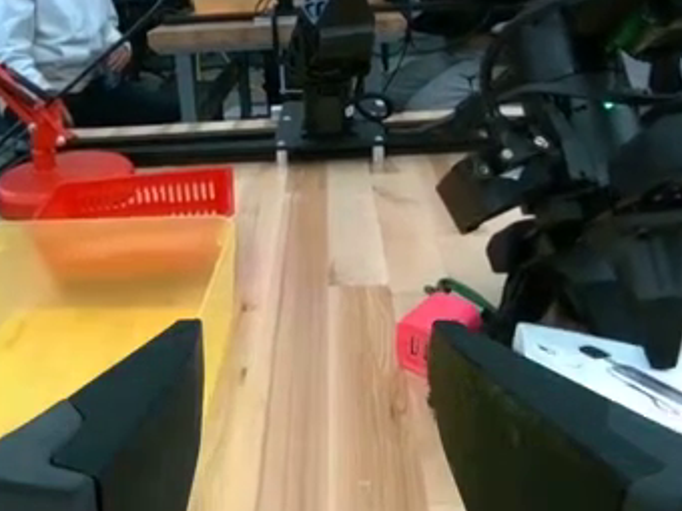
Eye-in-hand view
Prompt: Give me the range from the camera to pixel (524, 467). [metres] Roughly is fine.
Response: Roughly 0.08 m

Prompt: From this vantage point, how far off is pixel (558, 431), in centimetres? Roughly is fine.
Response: Roughly 7 cm

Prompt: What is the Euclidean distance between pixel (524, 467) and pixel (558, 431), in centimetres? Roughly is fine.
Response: Roughly 1 cm

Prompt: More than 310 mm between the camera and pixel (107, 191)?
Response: Yes

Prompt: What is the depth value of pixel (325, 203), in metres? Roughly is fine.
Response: Roughly 0.63 m

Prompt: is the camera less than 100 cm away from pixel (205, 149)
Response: Yes

